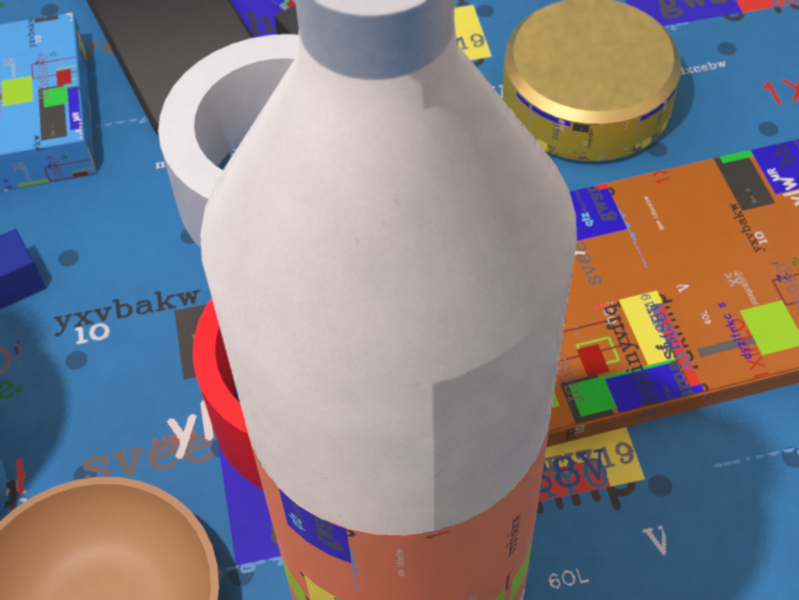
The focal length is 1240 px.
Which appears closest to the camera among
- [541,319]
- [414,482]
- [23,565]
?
[541,319]

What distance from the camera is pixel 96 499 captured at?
0.487 meters

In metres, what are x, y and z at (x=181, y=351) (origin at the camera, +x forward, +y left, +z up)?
(0.547, 0.097, -0.023)

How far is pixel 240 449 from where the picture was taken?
487 mm

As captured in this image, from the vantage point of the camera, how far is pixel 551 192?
0.277 m

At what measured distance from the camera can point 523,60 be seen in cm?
59.4

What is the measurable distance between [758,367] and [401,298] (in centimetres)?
30.5

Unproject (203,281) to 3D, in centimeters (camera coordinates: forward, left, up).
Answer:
(56.8, 9.0, 0.9)

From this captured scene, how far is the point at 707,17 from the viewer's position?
2.156 feet

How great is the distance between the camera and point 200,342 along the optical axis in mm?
492

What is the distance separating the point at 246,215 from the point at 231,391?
0.274 m

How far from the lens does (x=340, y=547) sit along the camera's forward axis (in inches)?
13.51

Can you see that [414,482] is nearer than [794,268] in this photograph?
Yes

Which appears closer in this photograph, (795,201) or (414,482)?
(414,482)

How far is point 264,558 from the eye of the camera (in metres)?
0.491

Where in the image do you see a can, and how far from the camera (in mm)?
[591, 78], 586 mm

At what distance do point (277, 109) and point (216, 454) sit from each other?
0.288 metres

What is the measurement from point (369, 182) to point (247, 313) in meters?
0.047
